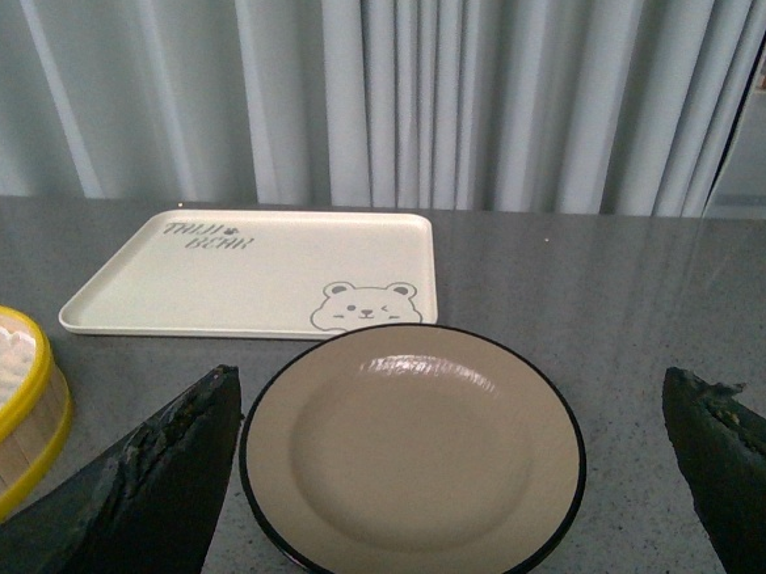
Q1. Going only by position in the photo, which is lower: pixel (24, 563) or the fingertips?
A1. pixel (24, 563)

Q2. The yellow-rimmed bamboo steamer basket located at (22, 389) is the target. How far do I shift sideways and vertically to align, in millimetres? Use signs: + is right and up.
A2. [-261, -178]

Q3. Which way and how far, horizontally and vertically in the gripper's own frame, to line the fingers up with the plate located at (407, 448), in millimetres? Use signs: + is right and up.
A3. [-2, -228]

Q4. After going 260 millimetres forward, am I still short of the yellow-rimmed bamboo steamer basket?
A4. no

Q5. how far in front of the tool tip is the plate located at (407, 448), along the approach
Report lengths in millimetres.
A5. 179

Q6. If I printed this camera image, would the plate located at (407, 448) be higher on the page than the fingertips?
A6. no

